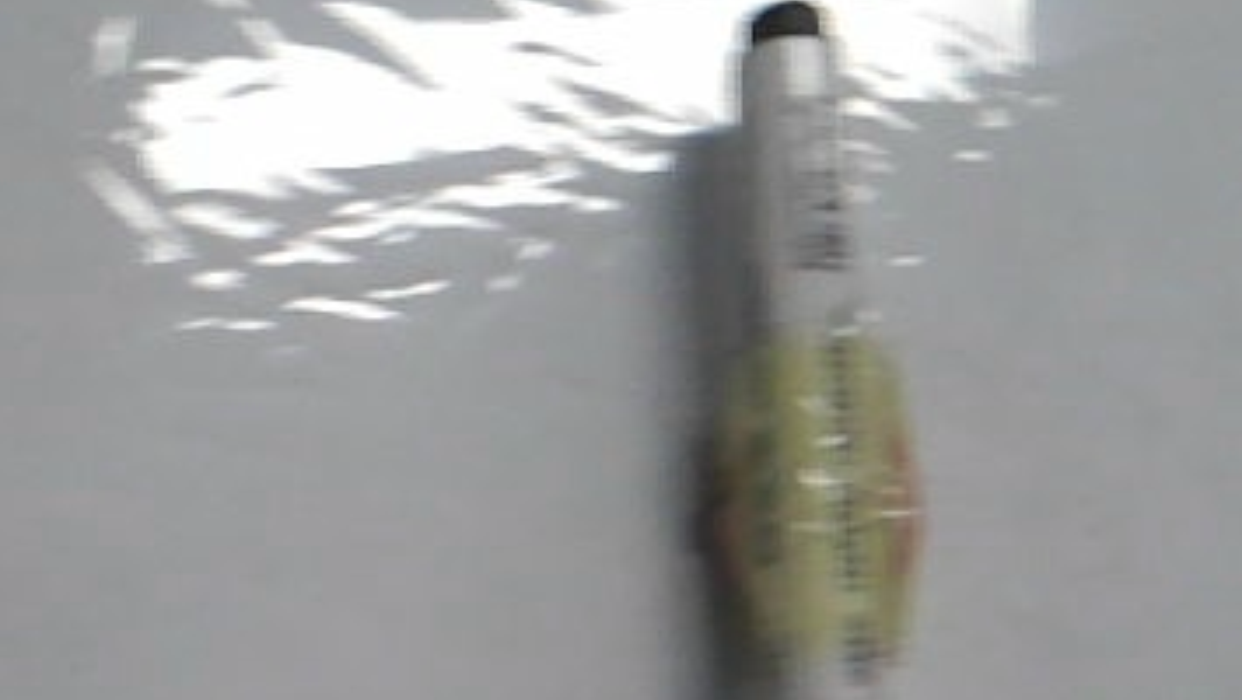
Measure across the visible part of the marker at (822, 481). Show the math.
Actual span: about 2.6 cm
Edge pixels: (725, 481), (914, 481)
Apparent span = 914 - 725 = 189 px
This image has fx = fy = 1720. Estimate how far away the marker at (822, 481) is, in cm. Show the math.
Depth = focal length * actual span / apparent span = 1720 * 2.6 / 189 = 23.7 cm
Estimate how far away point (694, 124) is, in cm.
26.0
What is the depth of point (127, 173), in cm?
24.1
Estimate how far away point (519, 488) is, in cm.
24.5
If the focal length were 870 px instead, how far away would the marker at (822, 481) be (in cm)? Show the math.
Depth = focal length * actual span / apparent span = 870 * 2.6 / 189 = 12.0 cm
